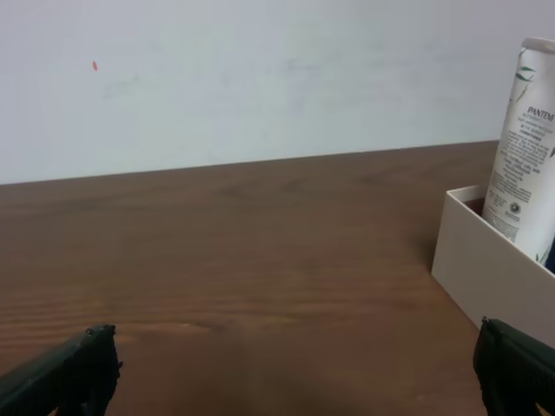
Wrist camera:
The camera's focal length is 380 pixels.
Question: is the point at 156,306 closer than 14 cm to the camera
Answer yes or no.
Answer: no

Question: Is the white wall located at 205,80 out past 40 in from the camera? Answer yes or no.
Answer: no

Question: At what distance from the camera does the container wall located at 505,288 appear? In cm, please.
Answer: 25.7

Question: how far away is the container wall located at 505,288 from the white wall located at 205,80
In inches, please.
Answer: 18.4

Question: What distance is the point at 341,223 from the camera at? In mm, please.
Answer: 450

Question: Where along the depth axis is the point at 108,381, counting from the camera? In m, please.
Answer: 0.092

